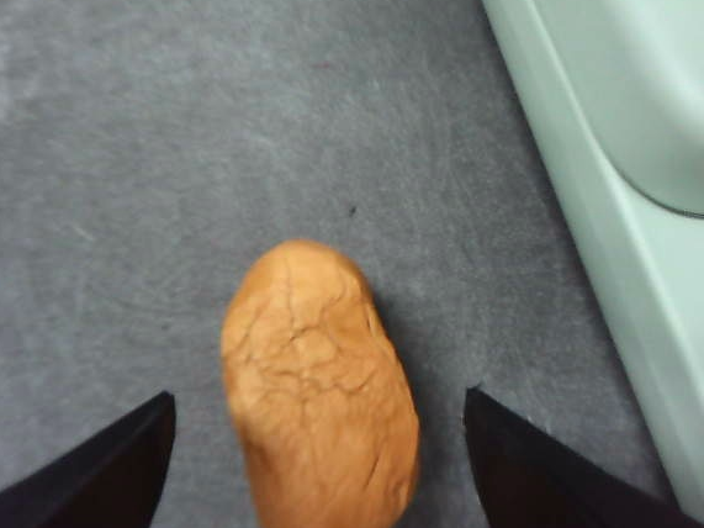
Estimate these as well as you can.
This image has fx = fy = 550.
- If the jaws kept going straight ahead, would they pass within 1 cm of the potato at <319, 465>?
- no
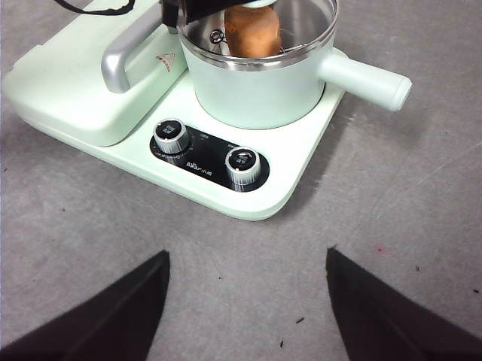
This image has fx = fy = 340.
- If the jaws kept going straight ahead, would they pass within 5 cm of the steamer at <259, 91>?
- yes
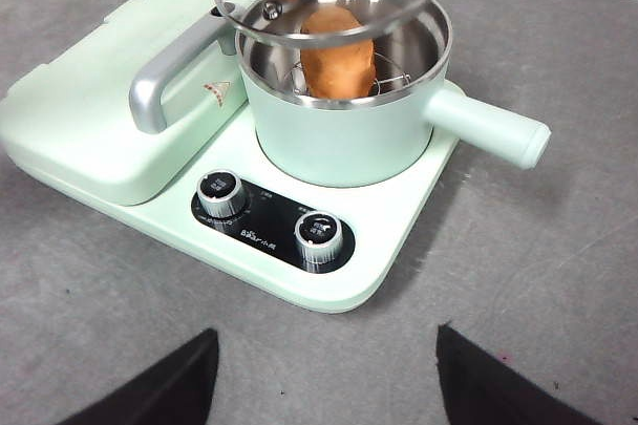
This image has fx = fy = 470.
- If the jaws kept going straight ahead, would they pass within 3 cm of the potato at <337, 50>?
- no
